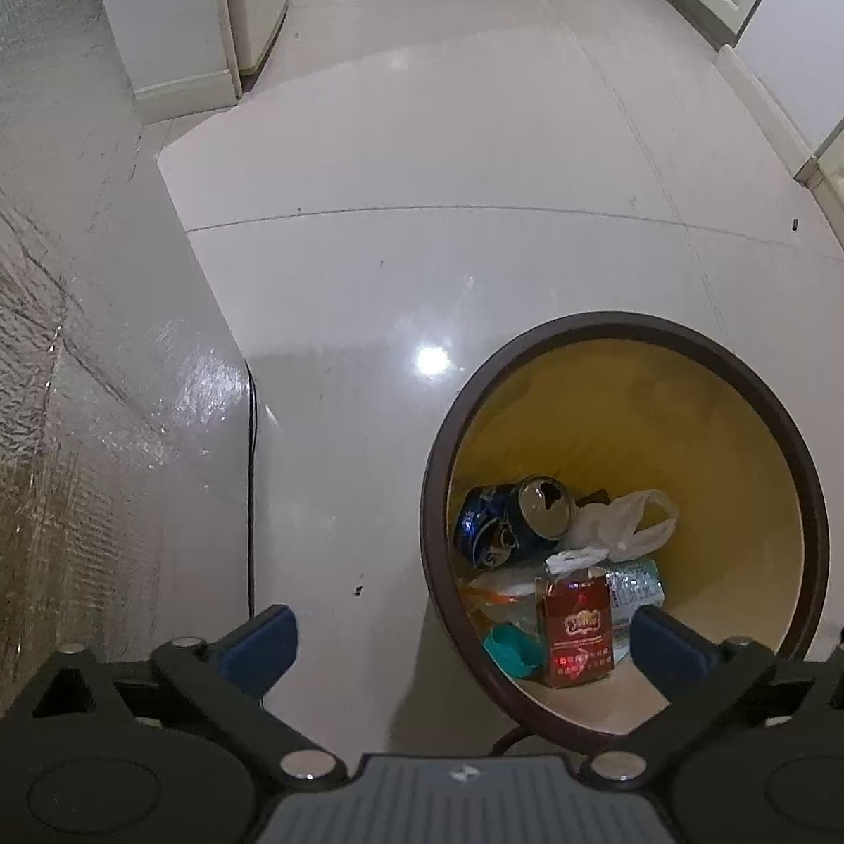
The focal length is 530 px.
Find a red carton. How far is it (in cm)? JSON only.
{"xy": [575, 629], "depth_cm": 38.3}
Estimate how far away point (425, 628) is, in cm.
48.4
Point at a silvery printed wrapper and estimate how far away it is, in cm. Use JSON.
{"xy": [636, 584], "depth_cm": 40.9}
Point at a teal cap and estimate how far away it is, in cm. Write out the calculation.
Pixel: (510, 647)
Edge pixels: (490, 631), (537, 669)
Size in pixels = √((537 - 490)² + (669 - 631)²) = 60 px
True size ≈ 5.0 cm
Distance from the camera = focal length · true size / size in pixels = 530 · 5.0 / 60 = 44.2 cm
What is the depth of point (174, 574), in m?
0.246
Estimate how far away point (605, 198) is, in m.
0.661
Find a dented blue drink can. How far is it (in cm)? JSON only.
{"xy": [500, 524], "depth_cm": 42.3}
